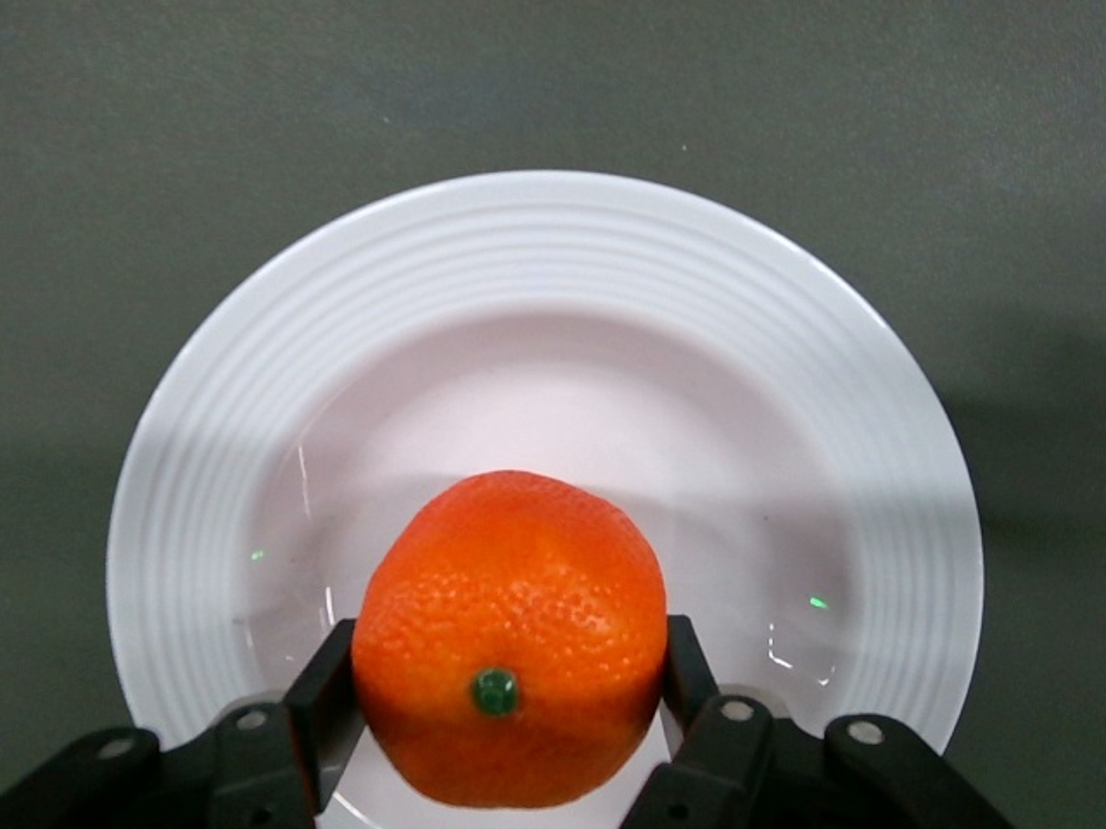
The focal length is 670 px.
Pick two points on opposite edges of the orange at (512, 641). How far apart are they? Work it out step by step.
True size ≈ 6.1 cm
Endpoints: (358, 619), (662, 664)
Size in pixels = √((662 − 358)² + (664 − 619)²) = 307 px
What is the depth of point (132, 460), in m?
0.164
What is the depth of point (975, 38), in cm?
17.5
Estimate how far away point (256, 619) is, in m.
0.180
